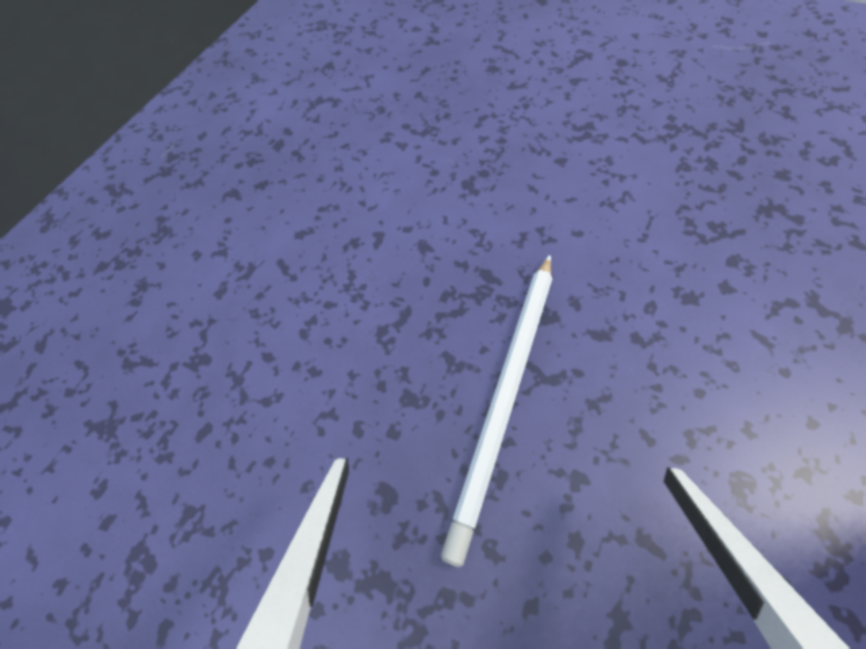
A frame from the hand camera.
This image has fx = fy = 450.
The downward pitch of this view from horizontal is 62°.
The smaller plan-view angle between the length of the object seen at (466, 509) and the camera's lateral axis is 69°.
